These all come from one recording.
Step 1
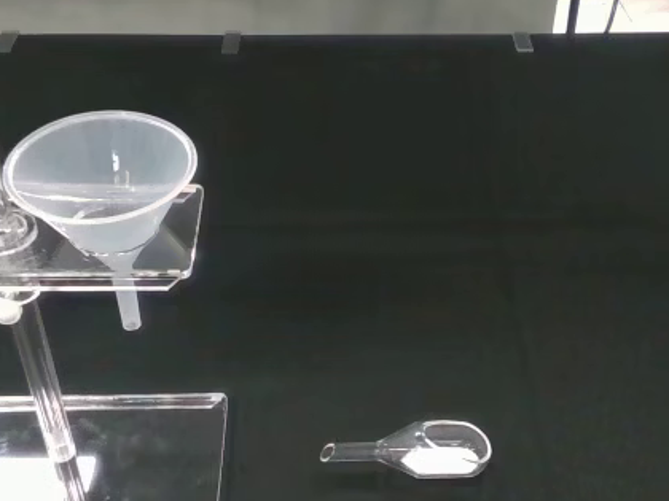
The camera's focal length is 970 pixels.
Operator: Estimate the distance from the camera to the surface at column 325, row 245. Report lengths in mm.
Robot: 779 millimeters
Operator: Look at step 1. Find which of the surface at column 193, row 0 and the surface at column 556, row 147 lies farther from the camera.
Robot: the surface at column 193, row 0
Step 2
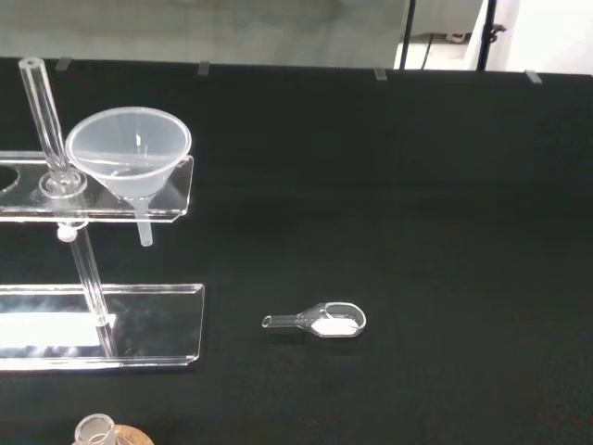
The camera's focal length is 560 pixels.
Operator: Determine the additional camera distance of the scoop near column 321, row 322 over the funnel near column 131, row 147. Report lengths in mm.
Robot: 124 millimeters
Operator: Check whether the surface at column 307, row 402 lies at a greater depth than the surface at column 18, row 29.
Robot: no
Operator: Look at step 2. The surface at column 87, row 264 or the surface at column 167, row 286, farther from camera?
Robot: the surface at column 167, row 286
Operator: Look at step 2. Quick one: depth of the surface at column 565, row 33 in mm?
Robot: 1273 millimeters
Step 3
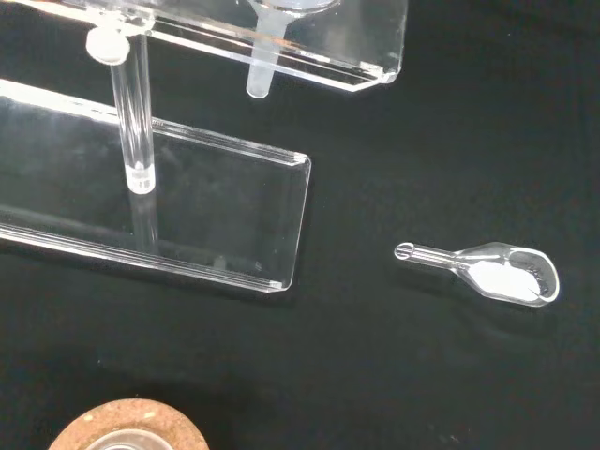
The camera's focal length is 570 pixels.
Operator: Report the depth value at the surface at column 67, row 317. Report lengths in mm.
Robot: 308 millimeters
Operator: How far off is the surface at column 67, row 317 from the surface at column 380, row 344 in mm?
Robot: 175 millimeters
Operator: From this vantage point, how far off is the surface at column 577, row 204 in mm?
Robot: 414 millimeters
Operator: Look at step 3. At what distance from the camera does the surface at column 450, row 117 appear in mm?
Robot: 423 millimeters
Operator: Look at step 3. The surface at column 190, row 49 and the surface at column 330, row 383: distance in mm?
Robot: 243 millimeters
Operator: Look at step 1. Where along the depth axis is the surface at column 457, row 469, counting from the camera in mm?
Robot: 603 millimeters
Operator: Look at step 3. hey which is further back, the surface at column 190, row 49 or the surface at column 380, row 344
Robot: the surface at column 190, row 49
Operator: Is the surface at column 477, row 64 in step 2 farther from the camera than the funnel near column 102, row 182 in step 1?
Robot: yes
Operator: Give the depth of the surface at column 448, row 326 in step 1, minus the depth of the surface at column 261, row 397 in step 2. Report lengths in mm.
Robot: 182 millimeters
